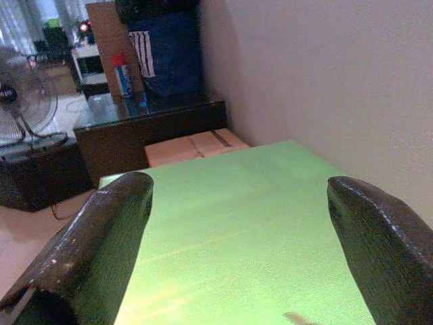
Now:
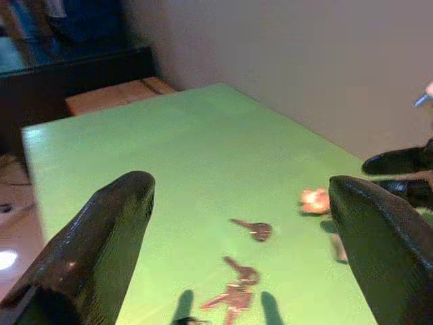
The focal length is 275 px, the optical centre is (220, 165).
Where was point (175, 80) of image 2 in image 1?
[246, 132]
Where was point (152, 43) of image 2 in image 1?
[226, 97]
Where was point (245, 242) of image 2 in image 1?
out of view
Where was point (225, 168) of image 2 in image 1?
[285, 243]
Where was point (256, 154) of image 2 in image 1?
[324, 228]
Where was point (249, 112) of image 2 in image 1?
[320, 175]
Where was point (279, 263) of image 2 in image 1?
out of view
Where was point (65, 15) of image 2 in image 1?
[155, 74]
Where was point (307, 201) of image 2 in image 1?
hidden
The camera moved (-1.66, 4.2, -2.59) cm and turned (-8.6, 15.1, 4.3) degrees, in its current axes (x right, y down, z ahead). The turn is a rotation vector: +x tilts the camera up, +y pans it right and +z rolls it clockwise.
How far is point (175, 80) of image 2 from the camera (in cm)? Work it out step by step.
In image 1: (246, 132)
Lens distortion: small
Corrected for the turn = (246, 132) rotated by (8.6, -15.1, -4.3) degrees = (168, 89)
Parallax in y = 89 − 80 = 9 px, too small to triangulate
Depth ≈ 90.4 cm
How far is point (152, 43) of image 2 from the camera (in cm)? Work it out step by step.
In image 1: (226, 97)
Lens distortion: small
Corrected for the turn = (226, 97) rotated by (8.6, -15.1, -4.3) degrees = (143, 50)
Parallax in x = 143 − 152 = -9 px, too small to triangulate
Depth ≈ 93.0 cm
